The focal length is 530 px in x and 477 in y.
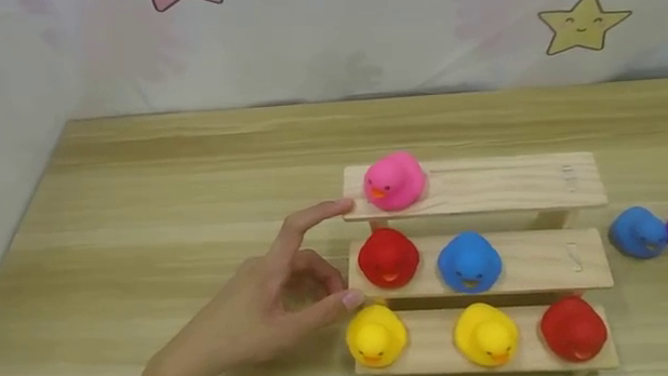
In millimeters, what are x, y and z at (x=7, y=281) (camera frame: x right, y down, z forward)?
(-331, 105, 565)

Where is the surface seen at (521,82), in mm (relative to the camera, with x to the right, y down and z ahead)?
(225, -140, 615)

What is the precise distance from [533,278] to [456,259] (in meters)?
0.069

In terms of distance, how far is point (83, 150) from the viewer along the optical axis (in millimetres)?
652

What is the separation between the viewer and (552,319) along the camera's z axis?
0.395m

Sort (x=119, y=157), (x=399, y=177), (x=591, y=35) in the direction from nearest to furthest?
(x=399, y=177), (x=591, y=35), (x=119, y=157)

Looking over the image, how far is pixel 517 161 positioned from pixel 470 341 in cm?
15.9

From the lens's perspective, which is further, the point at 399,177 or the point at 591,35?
the point at 591,35

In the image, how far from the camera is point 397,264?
1.267 feet

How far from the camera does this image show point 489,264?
373 mm

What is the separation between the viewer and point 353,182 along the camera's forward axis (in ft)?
1.398

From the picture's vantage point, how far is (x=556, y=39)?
536 millimetres

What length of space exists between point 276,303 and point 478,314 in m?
0.152

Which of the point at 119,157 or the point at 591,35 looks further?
the point at 119,157

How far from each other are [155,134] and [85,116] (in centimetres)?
9.2

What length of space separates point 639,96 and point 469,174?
11.38 inches

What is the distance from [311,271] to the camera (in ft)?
1.512

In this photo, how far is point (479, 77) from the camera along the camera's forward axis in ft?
2.018

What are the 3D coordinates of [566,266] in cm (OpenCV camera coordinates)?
(17.8, 6.7, 39.8)

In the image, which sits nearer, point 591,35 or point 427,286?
point 427,286

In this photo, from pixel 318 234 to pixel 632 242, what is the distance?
0.294m

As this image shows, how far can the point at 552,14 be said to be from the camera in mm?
517

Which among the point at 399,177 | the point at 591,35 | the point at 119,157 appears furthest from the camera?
the point at 119,157
